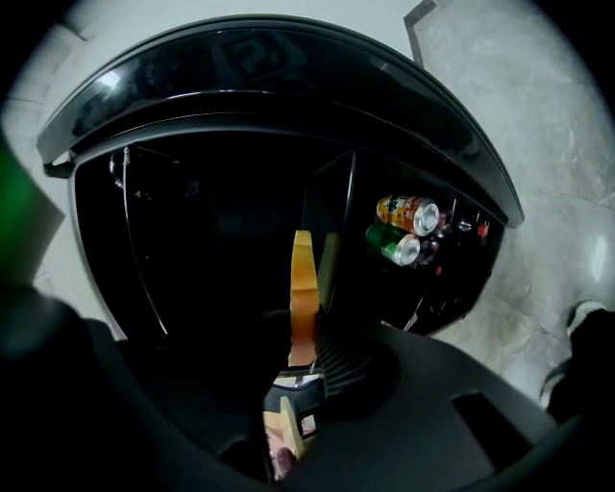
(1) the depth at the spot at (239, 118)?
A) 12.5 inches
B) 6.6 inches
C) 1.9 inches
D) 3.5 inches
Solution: D) 3.5 inches
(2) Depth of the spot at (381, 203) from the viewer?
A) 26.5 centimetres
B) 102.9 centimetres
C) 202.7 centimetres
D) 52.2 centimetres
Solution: A) 26.5 centimetres
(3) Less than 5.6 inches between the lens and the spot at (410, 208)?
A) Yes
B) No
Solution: B) No
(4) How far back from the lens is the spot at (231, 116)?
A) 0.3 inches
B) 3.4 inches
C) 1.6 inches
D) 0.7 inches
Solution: B) 3.4 inches
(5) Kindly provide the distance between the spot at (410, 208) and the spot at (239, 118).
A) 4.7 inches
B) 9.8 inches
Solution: B) 9.8 inches
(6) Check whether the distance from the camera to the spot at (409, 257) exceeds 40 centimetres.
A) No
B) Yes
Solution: A) No
